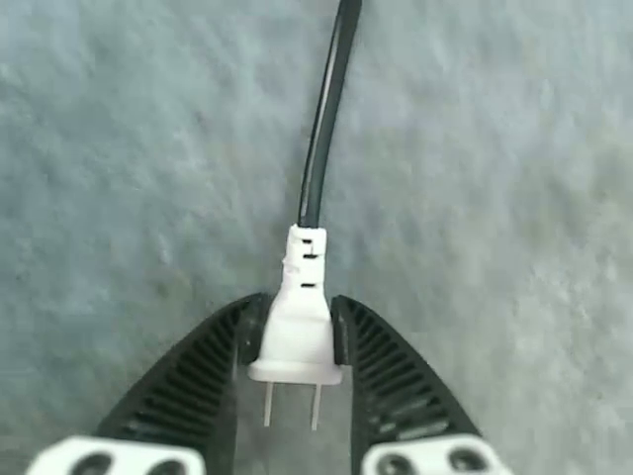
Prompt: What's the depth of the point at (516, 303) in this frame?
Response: Somewhere near 5.0 inches.

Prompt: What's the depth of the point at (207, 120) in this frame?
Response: Somewhere near 4.0 inches.

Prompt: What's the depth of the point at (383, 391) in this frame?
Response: Somewhere near 3.7 inches.

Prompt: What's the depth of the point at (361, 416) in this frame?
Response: Somewhere near 3.5 inches.

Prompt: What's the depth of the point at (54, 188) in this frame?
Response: Somewhere near 4.0 inches.

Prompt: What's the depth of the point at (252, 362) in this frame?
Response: Somewhere near 4.4 inches.

